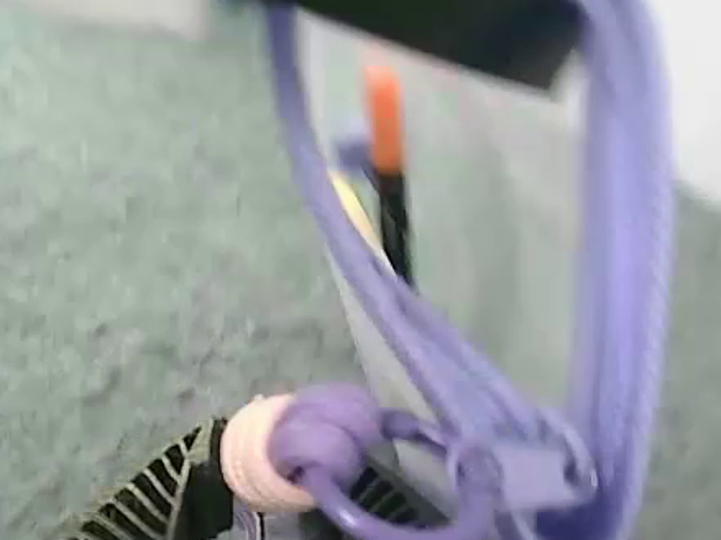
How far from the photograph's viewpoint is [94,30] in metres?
0.485

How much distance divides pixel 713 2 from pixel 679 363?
210 millimetres

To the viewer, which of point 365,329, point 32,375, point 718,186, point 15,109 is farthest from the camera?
point 718,186

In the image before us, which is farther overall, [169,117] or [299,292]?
[169,117]

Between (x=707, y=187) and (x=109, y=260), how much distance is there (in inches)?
14.16

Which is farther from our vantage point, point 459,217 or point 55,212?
point 459,217

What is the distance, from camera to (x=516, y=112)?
50.0 centimetres

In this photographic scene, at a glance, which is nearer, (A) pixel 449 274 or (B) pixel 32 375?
(B) pixel 32 375

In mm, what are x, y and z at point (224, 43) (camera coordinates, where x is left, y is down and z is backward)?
(92, -152, -500)

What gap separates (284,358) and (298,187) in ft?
0.394

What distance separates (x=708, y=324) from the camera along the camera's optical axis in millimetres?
385

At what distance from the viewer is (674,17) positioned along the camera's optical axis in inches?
17.60

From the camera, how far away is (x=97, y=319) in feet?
1.030

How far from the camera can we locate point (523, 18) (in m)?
0.101

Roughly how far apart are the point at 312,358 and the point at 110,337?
0.285 feet

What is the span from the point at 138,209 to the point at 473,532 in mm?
308

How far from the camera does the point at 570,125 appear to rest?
1.645 ft

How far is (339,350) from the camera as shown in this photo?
327mm

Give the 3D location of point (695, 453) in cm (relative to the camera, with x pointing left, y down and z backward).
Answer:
(-14.2, 7.9, -32.3)

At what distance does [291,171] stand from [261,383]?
0.487 ft

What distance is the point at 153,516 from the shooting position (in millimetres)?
100

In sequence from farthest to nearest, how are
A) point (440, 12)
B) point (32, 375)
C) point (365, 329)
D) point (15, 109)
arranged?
point (15, 109) > point (365, 329) > point (32, 375) > point (440, 12)

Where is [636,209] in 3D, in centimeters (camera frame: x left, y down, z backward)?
(-3.9, -0.9, -10.9)
